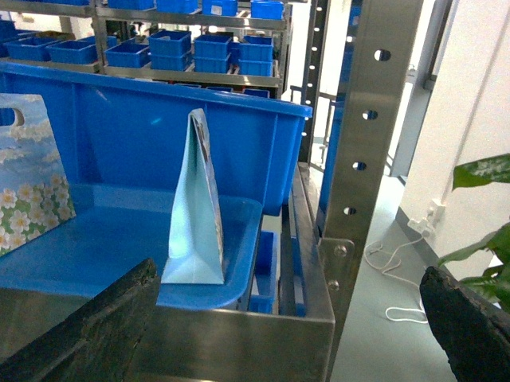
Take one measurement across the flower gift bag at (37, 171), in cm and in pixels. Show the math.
Physical size ≈ 16.5 cm
Opposite edges: (37, 95), (37, 235)
Size in pixels = 235 − 95 = 140 px
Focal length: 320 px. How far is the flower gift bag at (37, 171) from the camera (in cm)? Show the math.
Distance = focal length × physical size / size in pixels = 320 × 16.5 / 140 = 37.7 cm
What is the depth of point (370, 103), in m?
0.286
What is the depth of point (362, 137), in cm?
30.0
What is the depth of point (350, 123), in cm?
29.6
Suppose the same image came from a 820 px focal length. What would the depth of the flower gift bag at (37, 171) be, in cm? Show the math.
Distance = focal length × physical size / size in pixels = 820 × 16.5 / 140 = 96.6 cm
